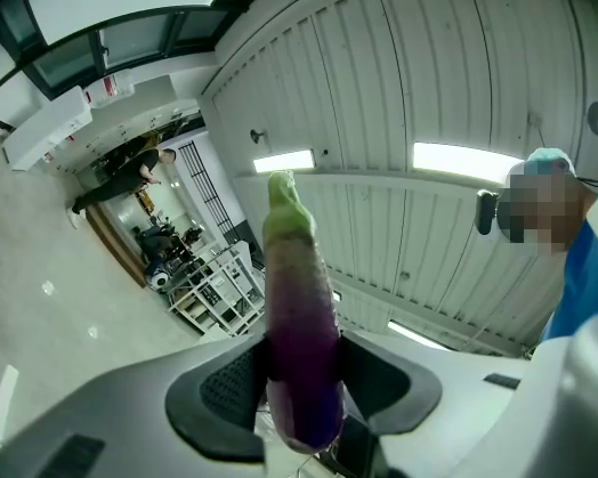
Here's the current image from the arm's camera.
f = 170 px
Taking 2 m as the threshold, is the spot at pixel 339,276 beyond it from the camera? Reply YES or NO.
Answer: YES
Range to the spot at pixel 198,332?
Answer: The estimated depth of the spot at pixel 198,332 from the camera is 3.44 m.
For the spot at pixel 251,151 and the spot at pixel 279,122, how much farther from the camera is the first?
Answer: The depth offset of the spot at pixel 251,151 relative to the spot at pixel 279,122 is 0.81 m.
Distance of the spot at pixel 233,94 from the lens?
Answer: The camera is separated from the spot at pixel 233,94 by 2.43 m.
